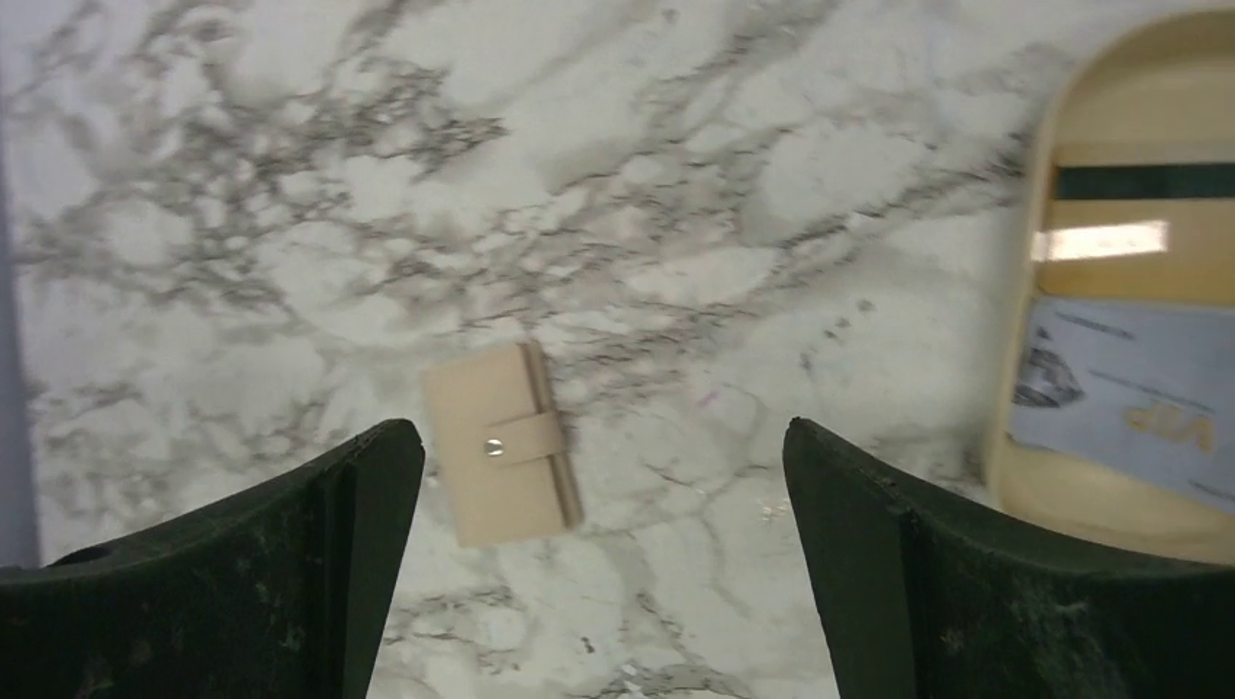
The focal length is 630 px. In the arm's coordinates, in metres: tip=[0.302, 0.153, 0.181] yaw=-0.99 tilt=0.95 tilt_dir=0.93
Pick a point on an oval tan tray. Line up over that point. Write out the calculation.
Oval tan tray: pixel (1142, 109)
Spot straight below the gripper: (763, 389)
Error right in the picture ≈ 0.142 m
Error up in the picture ≈ 0.105 m
Picture right, in the arm's axes = (cos(yaw), sin(yaw)) = (cos(-0.99), sin(-0.99)) = (0.549, -0.836)
Picture up, in the arm's axes = (-sin(yaw), cos(yaw)) = (0.836, 0.549)
Move = error right × picture right + error up × picture up = 0.142 × (0.549, -0.836) + 0.105 × (0.836, 0.549) = (0.166, -0.061) m
Target = tip + move = (0.302, 0.153) + (0.166, -0.061) = (0.468, 0.092) m
Length of the move = √(0.166² + (-0.061)²) = 0.177 m
Lined up before moving (within 0.02 m)? 0.177 ≥ 0.02, so no
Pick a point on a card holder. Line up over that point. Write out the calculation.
Card holder: pixel (500, 443)
Spot straight below the gripper: (763, 389)
Error right in the picture ≈ -0.137 m
Error up in the picture ≈ -0.030 m
Picture right, in the arm's axes = (cos(yaw), sin(yaw)) = (cos(-0.99), sin(-0.99)) = (0.549, -0.836)
Picture up, in the arm's axes = (-sin(yaw), cos(yaw)) = (0.836, 0.549)
Move = error right × picture right + error up × picture up = -0.137 × (0.549, -0.836) + (-0.030) × (0.836, 0.549) = (-0.100, 0.098) m
Target = tip + move = (0.302, 0.153) + (-0.100, 0.098) = (0.202, 0.251) m
Length of the move = √((-0.100)² + 0.098²) = 0.140 m
Lined up before moving (within 0.02 m)? 0.140 ≥ 0.02, so no
